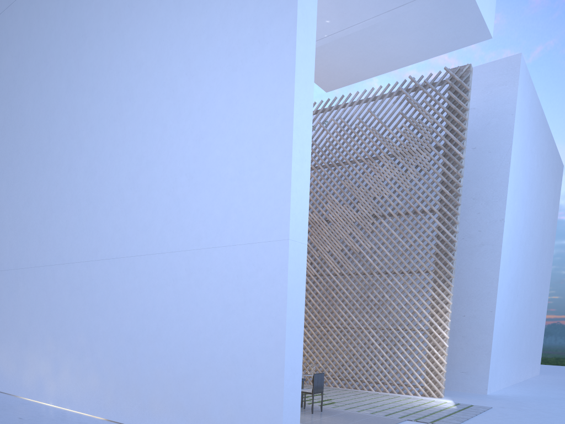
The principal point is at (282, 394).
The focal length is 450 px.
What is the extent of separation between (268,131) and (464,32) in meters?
3.55

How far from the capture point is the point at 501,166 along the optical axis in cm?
634

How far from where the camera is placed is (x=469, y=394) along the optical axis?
21.9 ft

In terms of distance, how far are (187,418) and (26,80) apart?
373 centimetres

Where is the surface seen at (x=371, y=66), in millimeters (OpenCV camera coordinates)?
(1046, -3872, 5361)

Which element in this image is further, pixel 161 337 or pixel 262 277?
pixel 161 337

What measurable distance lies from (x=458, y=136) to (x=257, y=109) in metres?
4.13

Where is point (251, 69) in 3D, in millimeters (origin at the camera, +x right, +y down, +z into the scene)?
(-188, -1954, 2733)

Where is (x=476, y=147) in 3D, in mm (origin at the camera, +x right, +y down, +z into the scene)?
(2785, -3534, 6501)

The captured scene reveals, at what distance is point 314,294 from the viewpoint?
6934 millimetres

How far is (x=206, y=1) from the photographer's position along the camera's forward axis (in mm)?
2897

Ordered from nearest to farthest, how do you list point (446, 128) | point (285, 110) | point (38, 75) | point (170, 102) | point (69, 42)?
1. point (285, 110)
2. point (170, 102)
3. point (69, 42)
4. point (38, 75)
5. point (446, 128)

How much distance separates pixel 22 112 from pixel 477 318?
610cm

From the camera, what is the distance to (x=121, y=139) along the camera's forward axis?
11.6 ft

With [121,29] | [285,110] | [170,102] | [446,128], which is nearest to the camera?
[285,110]

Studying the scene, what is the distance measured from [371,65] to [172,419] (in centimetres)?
484

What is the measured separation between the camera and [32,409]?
440 cm

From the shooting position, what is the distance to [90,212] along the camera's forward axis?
12.8 ft

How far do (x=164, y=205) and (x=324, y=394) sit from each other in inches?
134

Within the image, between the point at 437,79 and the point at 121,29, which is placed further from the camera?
the point at 437,79

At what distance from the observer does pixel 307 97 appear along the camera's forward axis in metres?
2.67

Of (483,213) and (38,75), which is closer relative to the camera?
(38,75)

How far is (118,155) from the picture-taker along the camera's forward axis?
358 cm
